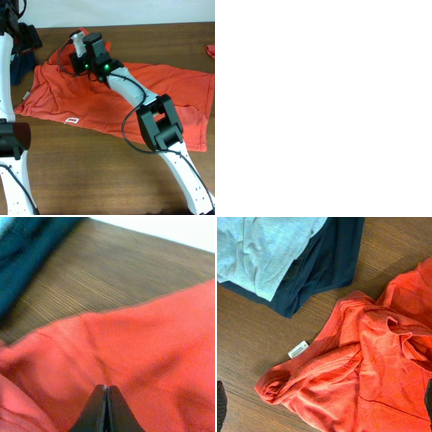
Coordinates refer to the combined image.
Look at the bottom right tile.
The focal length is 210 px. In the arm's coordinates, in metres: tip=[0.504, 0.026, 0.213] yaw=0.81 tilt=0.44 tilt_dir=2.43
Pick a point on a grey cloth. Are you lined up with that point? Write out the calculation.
Grey cloth: pixel (250, 235)
Spot straight below the gripper: (330, 337)
Offset right in the image ~ -0.092 m
Offset up in the image ~ 0.125 m
Image right, in the arm's axes = (cos(yaw), sin(yaw)) = (cos(0.81), sin(0.81)) = (0.689, 0.724)
Image up, in the arm's axes = (-sin(yaw), cos(yaw)) = (-0.724, 0.689)
Move = offset right * image right + offset up * image up = -0.092 * (0.689, 0.724) + 0.125 * (-0.724, 0.689) = (-0.154, 0.020) m
New position = tip + move = (0.504, 0.026) + (-0.154, 0.020) = (0.350, 0.046) m
Length of the move = sqrt((-0.154)**2 + 0.020**2) = 0.155 m
Lined up (within 0.02 m)? 0.155 >= 0.02, so no
